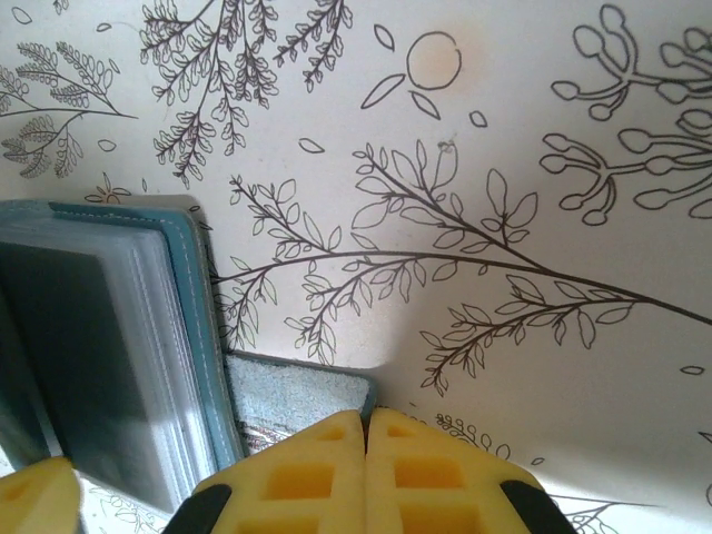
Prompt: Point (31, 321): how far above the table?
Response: 1.8 cm

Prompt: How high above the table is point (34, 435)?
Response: 2.1 cm

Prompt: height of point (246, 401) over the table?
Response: 0.0 cm

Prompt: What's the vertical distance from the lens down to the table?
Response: 7.5 cm

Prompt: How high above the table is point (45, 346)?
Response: 1.8 cm

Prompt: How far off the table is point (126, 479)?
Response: 1.7 cm

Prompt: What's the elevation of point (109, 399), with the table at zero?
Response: 1.8 cm

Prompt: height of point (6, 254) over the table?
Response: 1.9 cm

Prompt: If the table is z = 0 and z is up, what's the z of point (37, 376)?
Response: 1.9 cm

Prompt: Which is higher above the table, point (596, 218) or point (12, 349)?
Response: point (12, 349)

